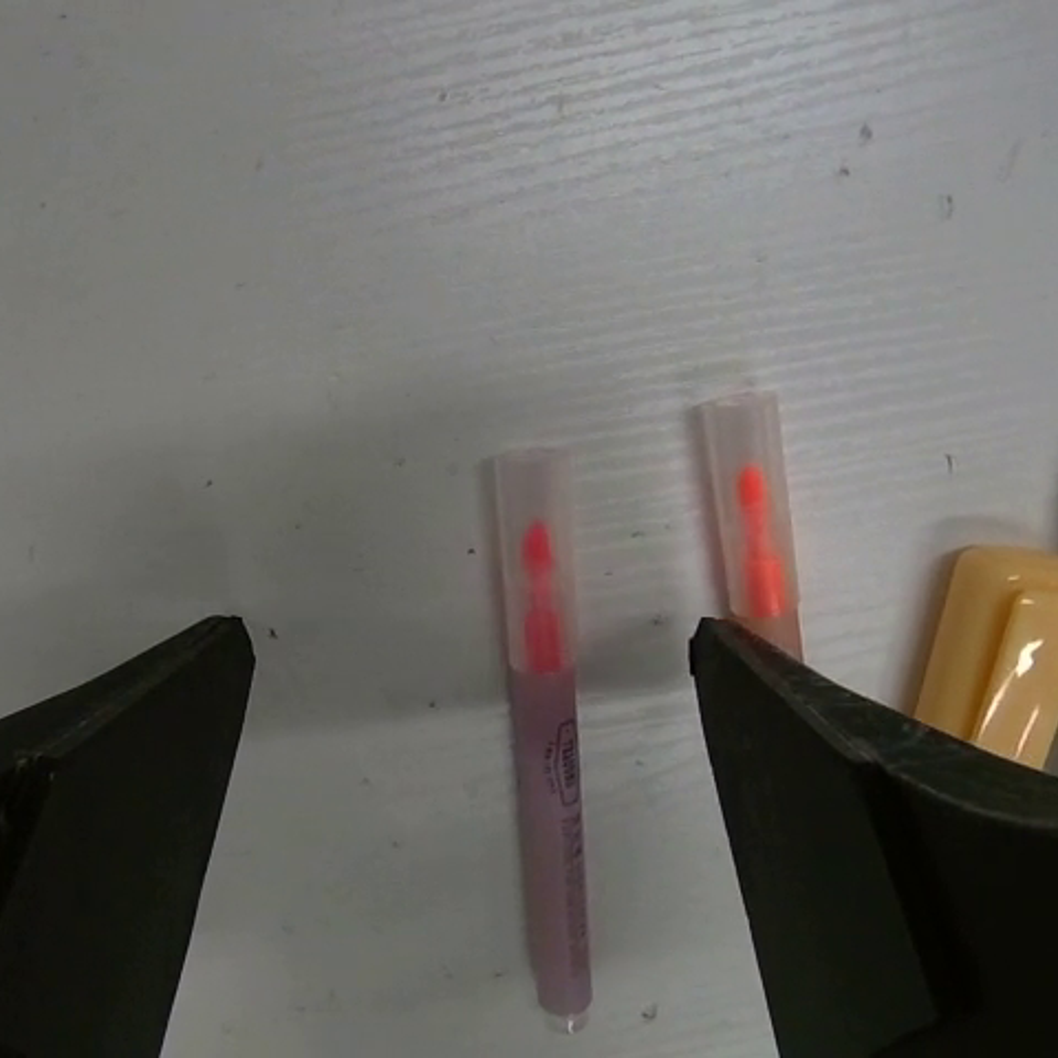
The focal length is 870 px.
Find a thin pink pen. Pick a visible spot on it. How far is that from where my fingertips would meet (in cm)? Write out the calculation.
Where the fingertips would meet: at (470, 635), depth ≈ 14.9 cm
Thin pink pen: at (534, 479), depth ≈ 15.1 cm
Forward = object depth - fingertip depth = 15.1 - 14.9 = 0.2 cm
Right of the fingertips ≈ 1.1 cm
Down from the fingertips ≈ -2.7 cm
Straight-line distance = √(forward² + right² + down²) = √(0.2² + 1.1² + (-2.7)²) = 2.9 cm
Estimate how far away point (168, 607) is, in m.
0.154
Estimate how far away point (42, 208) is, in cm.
13.6
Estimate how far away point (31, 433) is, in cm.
14.5
